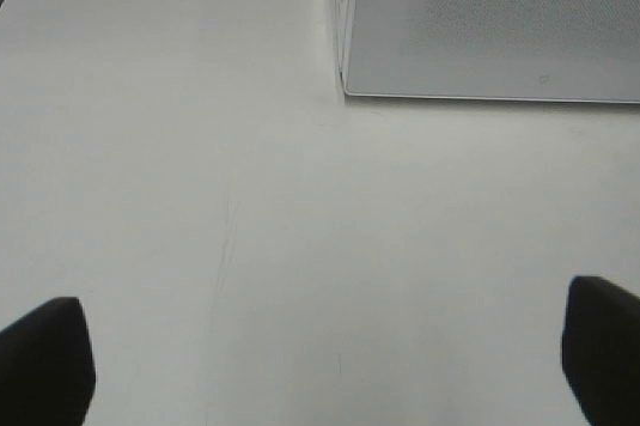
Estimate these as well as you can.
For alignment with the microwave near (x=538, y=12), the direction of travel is right.
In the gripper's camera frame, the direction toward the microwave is up.
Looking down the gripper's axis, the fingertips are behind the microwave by 374mm.
